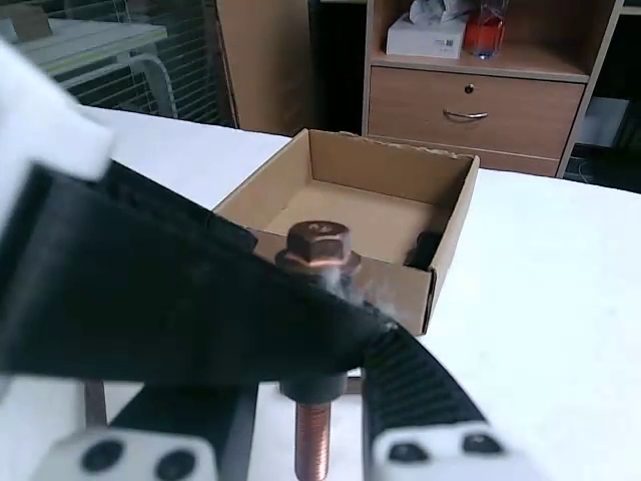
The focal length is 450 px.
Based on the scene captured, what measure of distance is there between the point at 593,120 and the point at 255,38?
1206mm

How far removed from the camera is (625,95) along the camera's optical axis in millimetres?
1509

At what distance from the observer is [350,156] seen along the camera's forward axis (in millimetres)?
394

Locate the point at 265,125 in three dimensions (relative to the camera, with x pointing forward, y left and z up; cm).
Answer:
(125.8, 17.8, 32.0)

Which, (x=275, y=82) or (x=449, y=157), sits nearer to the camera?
(x=449, y=157)

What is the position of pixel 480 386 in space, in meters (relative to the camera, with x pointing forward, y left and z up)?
(0.247, -0.082, -0.079)

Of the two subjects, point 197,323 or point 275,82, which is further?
point 275,82

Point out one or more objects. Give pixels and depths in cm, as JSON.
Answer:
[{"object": "copper bolt", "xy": [321, 246], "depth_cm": 10.8}, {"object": "wooden drawer cabinet", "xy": [471, 100], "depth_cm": 106.4}]

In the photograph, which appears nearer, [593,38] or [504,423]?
[504,423]

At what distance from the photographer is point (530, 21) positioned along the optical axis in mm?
1167

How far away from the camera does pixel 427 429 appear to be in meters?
0.081

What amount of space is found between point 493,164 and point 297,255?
1117 millimetres

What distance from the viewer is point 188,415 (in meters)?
0.083

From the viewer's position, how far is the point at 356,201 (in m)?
0.398

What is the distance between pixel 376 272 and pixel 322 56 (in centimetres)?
136.3

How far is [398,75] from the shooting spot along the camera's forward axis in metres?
1.093

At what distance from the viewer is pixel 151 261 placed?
0.204ft

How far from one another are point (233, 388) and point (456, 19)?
4.098 feet
